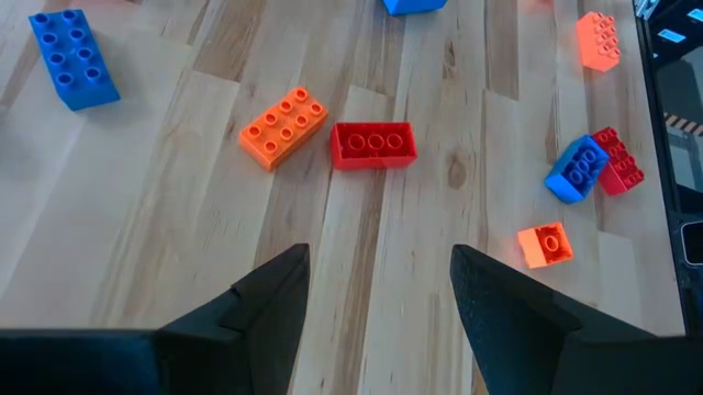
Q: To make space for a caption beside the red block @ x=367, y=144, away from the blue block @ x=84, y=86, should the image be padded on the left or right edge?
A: Right.
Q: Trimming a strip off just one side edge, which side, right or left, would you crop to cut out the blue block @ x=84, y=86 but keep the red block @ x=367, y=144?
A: Left.
